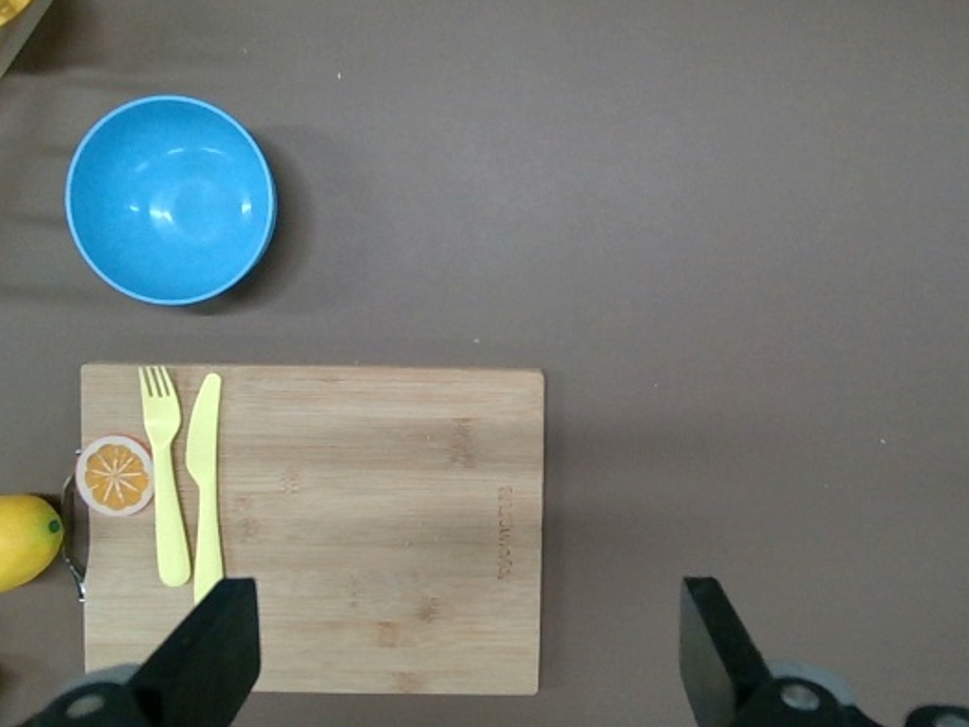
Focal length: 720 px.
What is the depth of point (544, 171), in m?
0.515
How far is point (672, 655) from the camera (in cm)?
53.0
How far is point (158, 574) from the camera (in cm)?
50.8
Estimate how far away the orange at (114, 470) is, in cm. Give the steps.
Actual size ≈ 5.6 cm
Edges: (114, 435), (114, 515)
Apparent size = 515 - 435 = 80 px
Depth = focal length × actual size / apparent size = 720 × 5.6 / 80 = 50.4 cm
